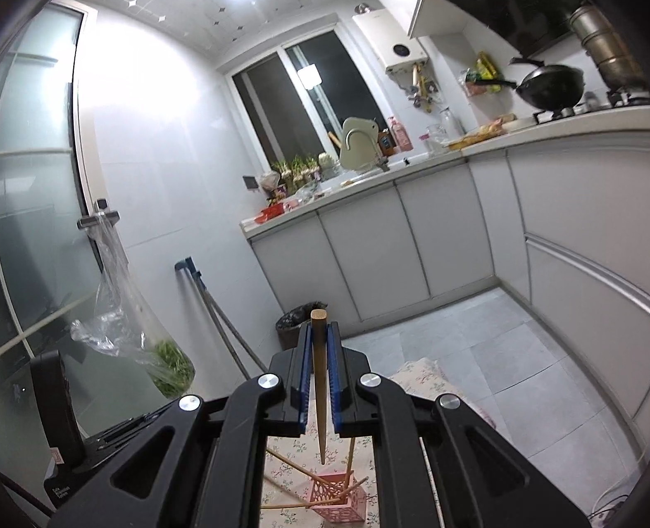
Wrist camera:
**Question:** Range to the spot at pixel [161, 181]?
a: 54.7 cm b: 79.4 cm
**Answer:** b

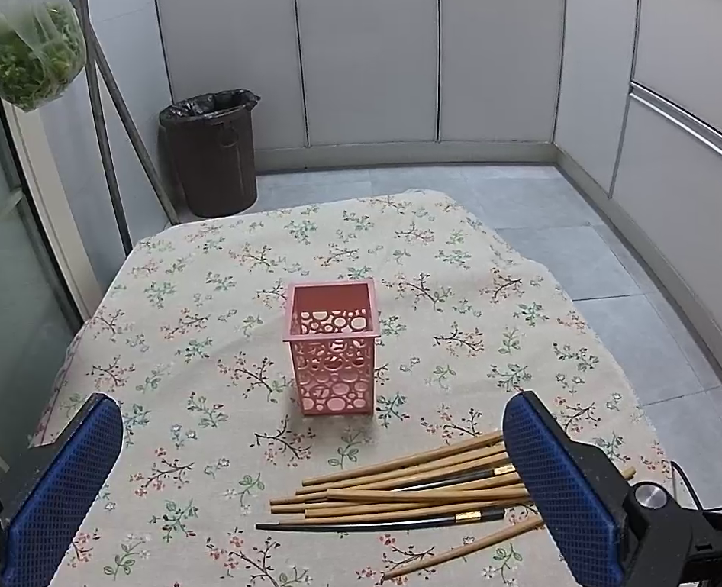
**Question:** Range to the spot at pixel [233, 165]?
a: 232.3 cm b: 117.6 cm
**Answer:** b

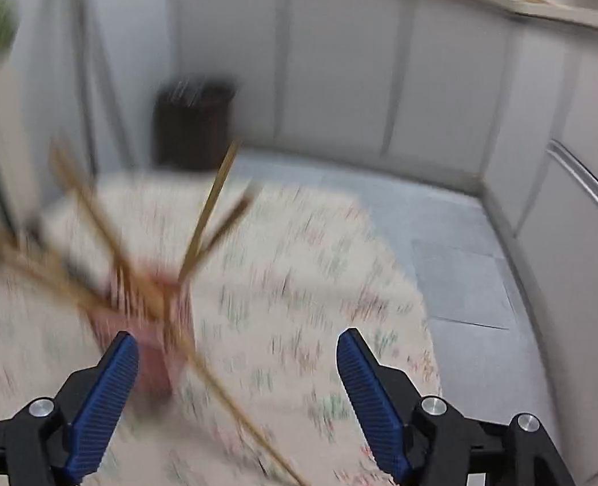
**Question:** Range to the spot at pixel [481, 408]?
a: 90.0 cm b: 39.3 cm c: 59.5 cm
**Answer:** c

